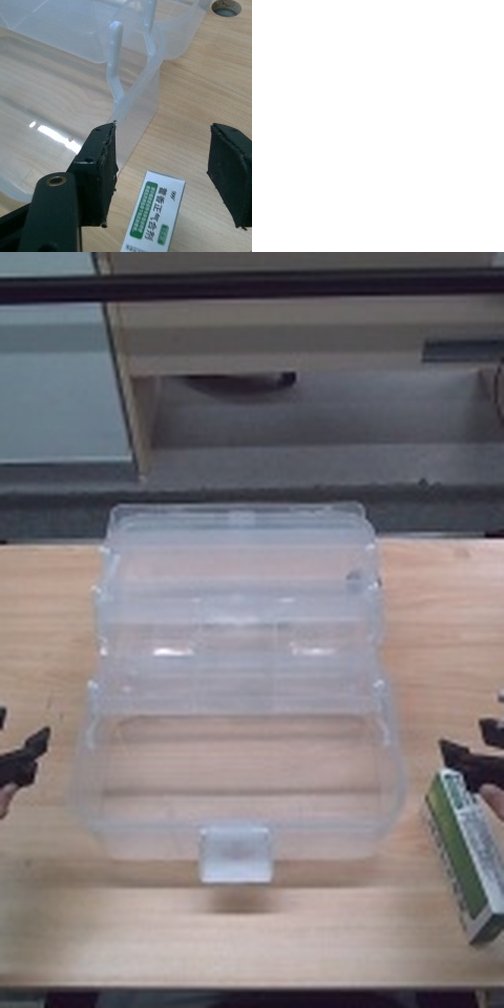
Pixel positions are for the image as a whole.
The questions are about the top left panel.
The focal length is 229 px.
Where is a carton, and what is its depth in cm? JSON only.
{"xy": [155, 213], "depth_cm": 14.4}
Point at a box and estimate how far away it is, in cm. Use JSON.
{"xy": [52, 79], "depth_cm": 32.8}
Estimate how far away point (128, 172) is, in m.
0.255
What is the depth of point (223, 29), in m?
0.360
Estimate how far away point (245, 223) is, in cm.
7.6
